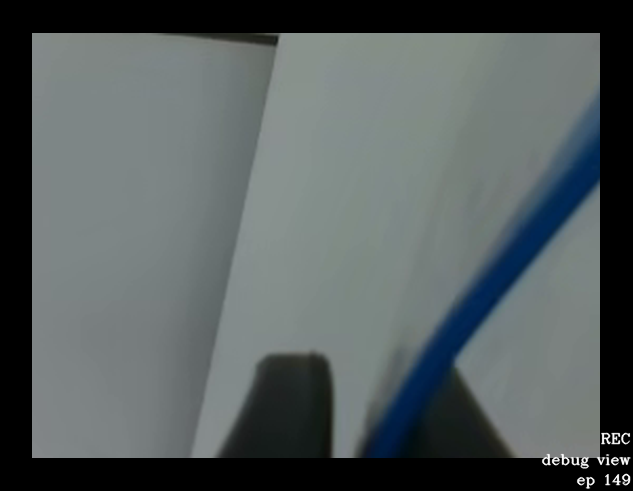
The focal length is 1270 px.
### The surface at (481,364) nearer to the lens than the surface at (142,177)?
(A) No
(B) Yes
(B) Yes

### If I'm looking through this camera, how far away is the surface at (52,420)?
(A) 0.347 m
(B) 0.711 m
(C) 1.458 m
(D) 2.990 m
(A) 0.347 m

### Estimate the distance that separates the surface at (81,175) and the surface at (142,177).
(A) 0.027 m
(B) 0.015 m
(B) 0.015 m

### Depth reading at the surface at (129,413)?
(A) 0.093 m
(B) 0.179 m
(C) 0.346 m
(C) 0.346 m

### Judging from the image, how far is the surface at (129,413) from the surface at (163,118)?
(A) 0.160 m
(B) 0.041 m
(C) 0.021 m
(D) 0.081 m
(D) 0.081 m

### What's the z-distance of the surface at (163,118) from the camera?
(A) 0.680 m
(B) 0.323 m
(B) 0.323 m

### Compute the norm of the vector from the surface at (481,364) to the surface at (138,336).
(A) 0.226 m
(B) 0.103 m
(B) 0.103 m

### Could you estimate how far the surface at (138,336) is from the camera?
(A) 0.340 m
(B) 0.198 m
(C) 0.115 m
(A) 0.340 m

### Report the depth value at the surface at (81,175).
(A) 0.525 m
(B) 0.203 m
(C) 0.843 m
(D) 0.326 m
(D) 0.326 m

